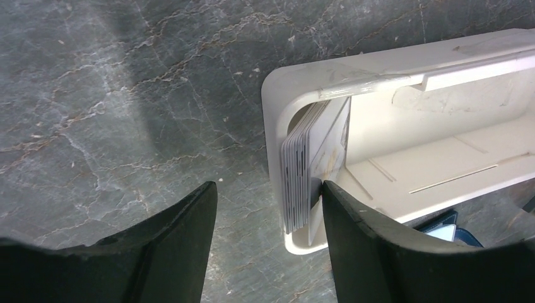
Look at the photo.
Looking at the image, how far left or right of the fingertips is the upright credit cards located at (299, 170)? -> 0.015 metres right
